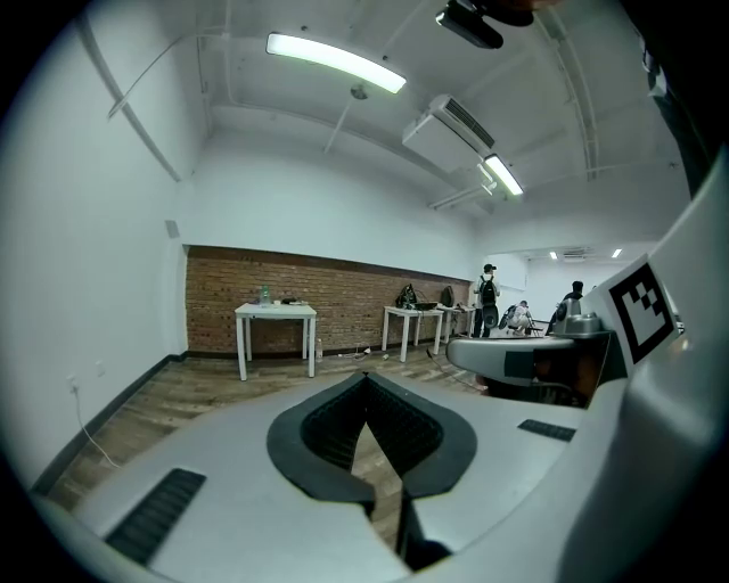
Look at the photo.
1. the surface at [345, 305] vs the surface at [496, 219], which is further away
surface at [496, 219]
2. the surface at [416, 193] vs the surface at [228, 342], which is further away
surface at [416, 193]
3. the surface at [236, 387] vs the surface at [458, 220], which is further away
surface at [458, 220]
4. what's the real distance the surface at [221, 375] to the surface at [345, 305]
Use feet.
6.0
